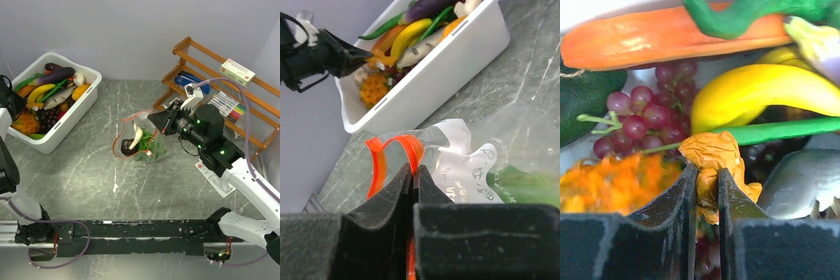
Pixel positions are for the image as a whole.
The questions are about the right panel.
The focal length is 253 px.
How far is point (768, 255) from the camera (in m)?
0.032
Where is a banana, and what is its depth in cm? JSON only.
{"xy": [766, 94], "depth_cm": 19.5}
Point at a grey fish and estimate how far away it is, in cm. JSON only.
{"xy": [818, 176], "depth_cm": 22.8}
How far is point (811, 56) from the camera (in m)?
0.197
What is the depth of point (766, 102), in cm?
19.9
